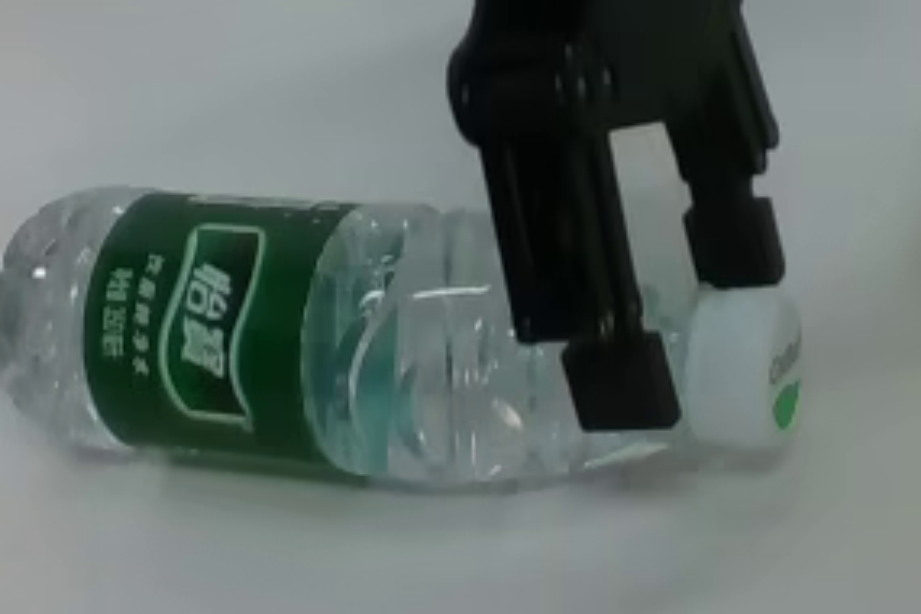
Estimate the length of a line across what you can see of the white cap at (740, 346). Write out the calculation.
Real size ≈ 3.3 cm
Opposite edges: (740, 289), (740, 450)
Size in pixels = 450 - 289 = 161 px
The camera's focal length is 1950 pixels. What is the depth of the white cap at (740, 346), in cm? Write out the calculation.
Depth = focal length · real size / size in pixels = 1950 · 3.3 / 161 = 40.0 cm
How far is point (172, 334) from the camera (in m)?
0.41
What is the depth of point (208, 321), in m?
0.41
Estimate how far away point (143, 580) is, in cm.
42.1
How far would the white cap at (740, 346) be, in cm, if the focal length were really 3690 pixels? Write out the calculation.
Depth = focal length · real size / size in pixels = 3690 · 3.3 / 161 = 75.6 cm
